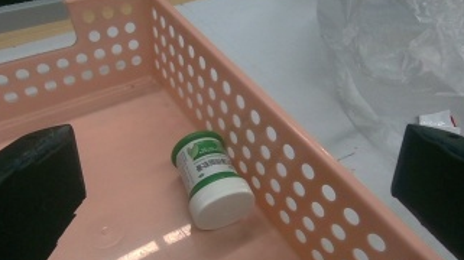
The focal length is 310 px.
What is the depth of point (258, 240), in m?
0.207
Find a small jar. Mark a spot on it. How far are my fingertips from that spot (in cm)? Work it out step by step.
Where the fingertips would meet: at (236, 141), depth ≈ 10.8 cm
Small jar: at (221, 197), depth ≈ 18.2 cm
Forward = object depth - fingertip depth = 18.2 - 10.8 = 7.4 cm
Right of the fingertips ≈ -0.5 cm
Down from the fingertips ≈ 2.9 cm
Distance = √(forward² + right² + down²) = √(7.4² + (-0.5)² + 2.9²) = 8.0 cm
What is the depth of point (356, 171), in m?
0.249
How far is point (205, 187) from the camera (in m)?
0.187
